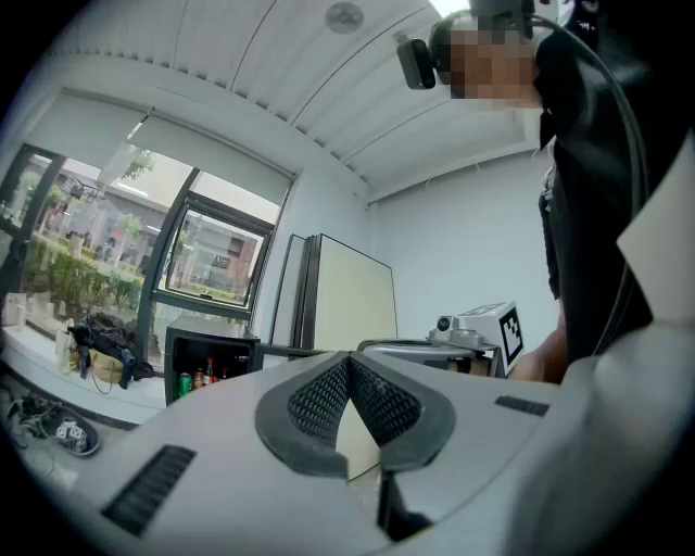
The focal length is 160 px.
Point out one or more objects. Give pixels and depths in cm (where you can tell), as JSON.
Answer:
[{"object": "small black fridge", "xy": [217, 363], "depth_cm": 67.0}, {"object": "tall beige cabinet", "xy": [349, 292], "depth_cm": 120.5}, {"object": "green can", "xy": [186, 380]}]

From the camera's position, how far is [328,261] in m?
1.159

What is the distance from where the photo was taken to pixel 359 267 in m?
1.368

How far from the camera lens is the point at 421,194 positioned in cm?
166.8

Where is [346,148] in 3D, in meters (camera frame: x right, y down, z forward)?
(-0.022, -1.407, 1.549)

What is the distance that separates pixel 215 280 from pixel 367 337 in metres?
1.429

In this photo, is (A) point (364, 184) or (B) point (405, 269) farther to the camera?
(A) point (364, 184)

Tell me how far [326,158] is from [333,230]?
0.866 meters

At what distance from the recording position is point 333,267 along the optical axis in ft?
3.856

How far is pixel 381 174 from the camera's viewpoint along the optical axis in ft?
6.023

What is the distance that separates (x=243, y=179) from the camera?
1271 millimetres

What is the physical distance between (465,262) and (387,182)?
1412 millimetres

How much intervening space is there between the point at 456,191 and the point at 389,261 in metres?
1.020

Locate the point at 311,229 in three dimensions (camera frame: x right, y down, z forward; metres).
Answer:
(-0.360, -0.434, 1.509)

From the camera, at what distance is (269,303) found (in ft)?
3.953

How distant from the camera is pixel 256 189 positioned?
1.368 m

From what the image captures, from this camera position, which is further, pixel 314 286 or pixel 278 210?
pixel 278 210

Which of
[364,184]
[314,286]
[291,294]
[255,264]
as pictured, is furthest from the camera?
[364,184]
